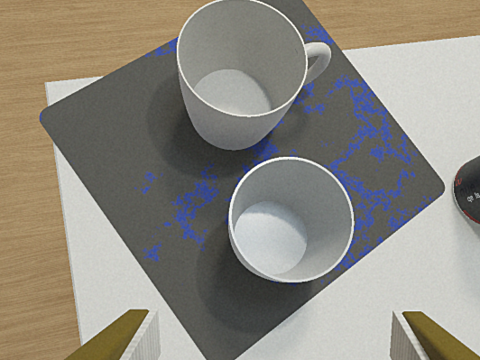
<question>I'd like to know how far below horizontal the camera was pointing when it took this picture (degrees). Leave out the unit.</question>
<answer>72</answer>
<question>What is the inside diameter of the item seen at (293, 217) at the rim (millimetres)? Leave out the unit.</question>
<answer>82</answer>
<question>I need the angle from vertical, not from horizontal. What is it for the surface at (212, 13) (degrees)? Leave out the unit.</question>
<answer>1</answer>
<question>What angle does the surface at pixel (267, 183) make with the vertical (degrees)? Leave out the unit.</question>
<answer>8</answer>
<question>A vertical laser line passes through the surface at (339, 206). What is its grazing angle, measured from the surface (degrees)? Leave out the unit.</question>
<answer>4</answer>
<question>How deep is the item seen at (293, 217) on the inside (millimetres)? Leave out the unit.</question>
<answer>81</answer>
